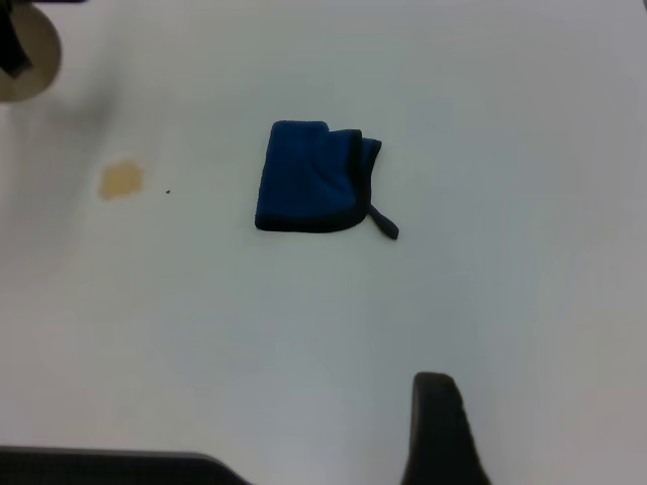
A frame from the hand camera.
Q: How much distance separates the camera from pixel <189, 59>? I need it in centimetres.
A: 69.0 centimetres
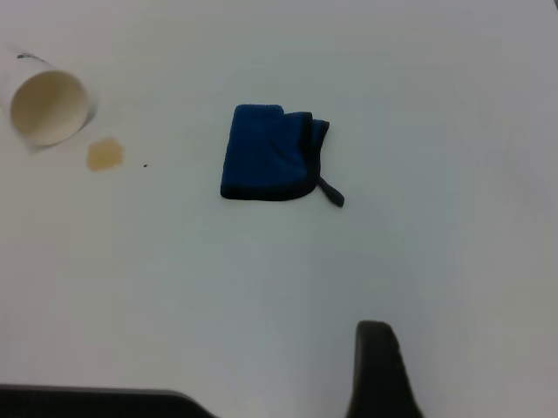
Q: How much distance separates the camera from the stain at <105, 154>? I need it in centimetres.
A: 60.0 centimetres
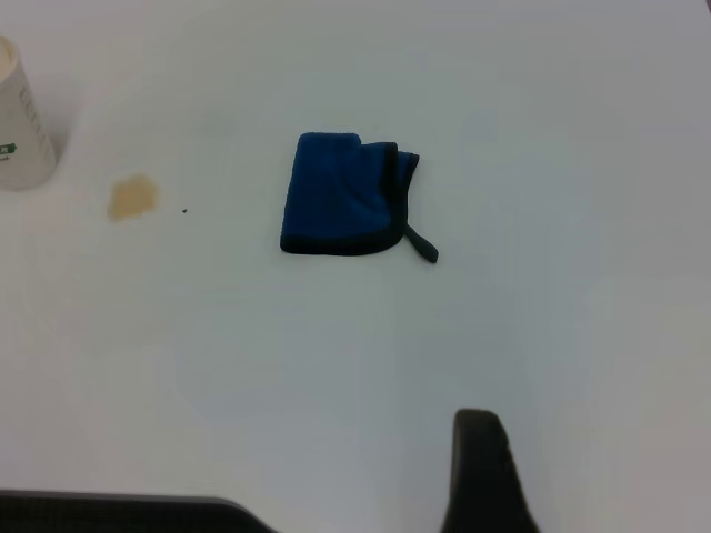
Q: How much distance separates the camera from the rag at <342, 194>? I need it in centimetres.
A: 57.6 centimetres
